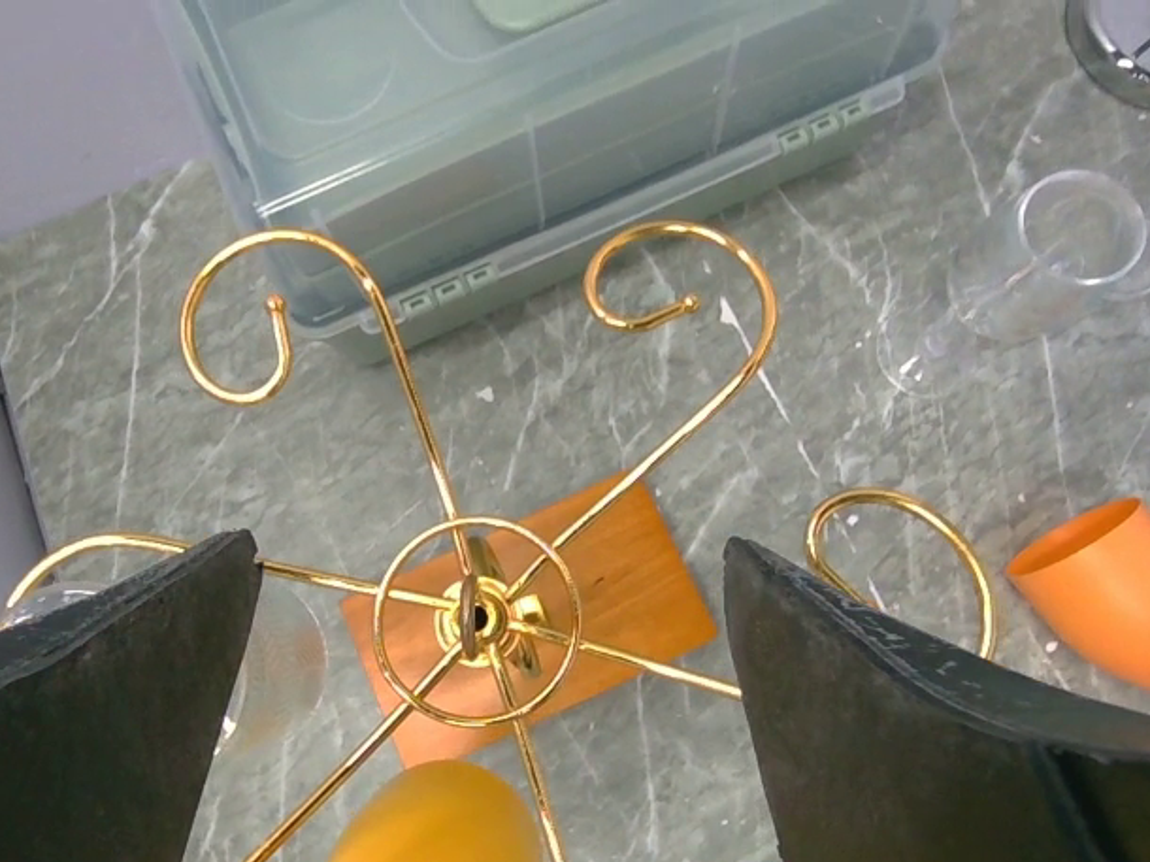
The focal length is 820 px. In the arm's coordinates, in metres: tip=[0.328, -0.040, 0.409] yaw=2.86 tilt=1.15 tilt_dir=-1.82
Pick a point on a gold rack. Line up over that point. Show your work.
Gold rack: pixel (494, 636)
Going straight down, the gripper lands at: (515, 595)
Gap right in the picture ~ -0.006 m
Gap up in the picture ~ -0.012 m
Picture right, in the arm's axes = (cos(yaw), sin(yaw)) = (cos(2.86), sin(2.86)) = (-0.961, 0.278)
Picture up, in the arm's axes = (-sin(yaw), cos(yaw)) = (-0.278, -0.961)
Move = gap right * picture right + gap up * picture up = -0.006 * (-0.961, 0.278) + (-0.012) * (-0.278, -0.961) = (0.009, 0.010) m
Goal = tip + move = (0.328, -0.040) + (0.009, 0.010) = (0.337, -0.030) m
Distance to move = sqrt(0.009**2 + 0.010**2) = 0.013 m
Lined up before the move (within 0.02 m)? 0.013 < 0.02, so yes
